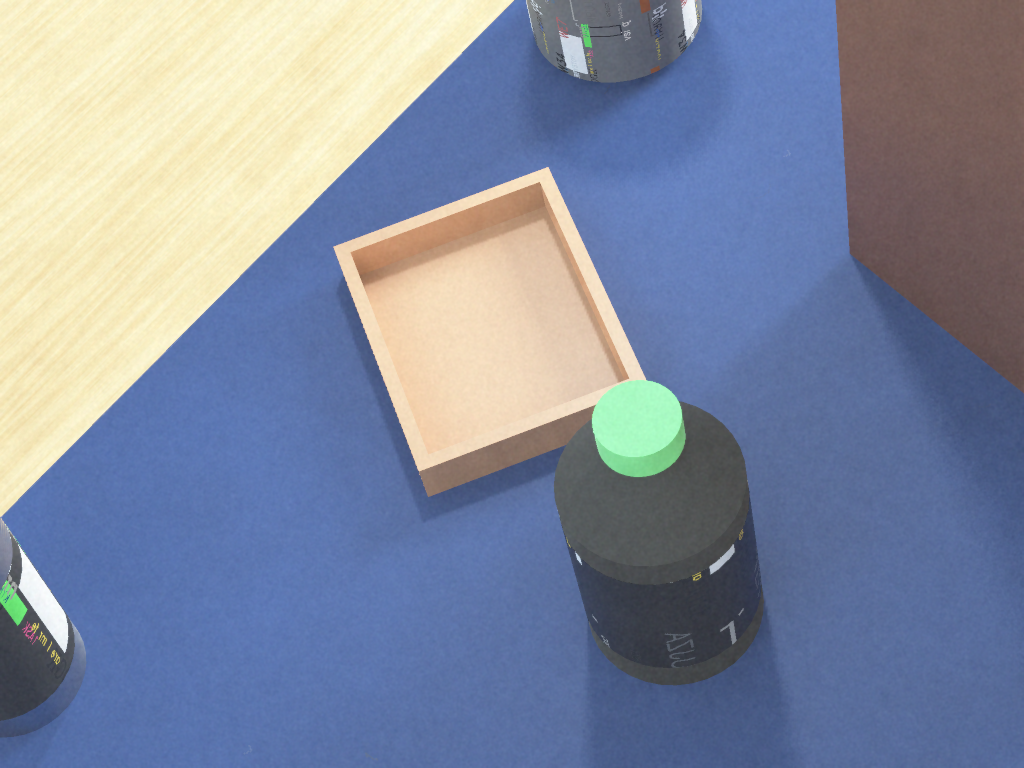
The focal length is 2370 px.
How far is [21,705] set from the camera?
0.89 meters

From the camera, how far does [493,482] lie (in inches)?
36.96

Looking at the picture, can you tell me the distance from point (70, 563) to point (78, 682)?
5.6 centimetres

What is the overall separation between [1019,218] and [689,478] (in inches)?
6.12

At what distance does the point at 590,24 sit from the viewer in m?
1.00

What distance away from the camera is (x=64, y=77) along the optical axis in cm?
223.8

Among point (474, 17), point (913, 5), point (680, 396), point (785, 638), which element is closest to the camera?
point (913, 5)

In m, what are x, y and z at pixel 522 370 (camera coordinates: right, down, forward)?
(0.004, -0.005, 0.962)

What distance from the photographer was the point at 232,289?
1.01 meters

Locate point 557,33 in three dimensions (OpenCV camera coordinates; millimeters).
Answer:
(20, -151, 1017)

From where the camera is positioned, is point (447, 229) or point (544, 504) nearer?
point (544, 504)

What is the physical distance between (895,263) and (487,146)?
194 millimetres

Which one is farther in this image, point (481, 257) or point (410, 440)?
point (481, 257)

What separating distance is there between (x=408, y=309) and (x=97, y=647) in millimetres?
189

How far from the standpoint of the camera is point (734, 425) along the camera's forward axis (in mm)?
936

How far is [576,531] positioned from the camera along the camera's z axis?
0.81m

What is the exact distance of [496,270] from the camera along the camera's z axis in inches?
39.00
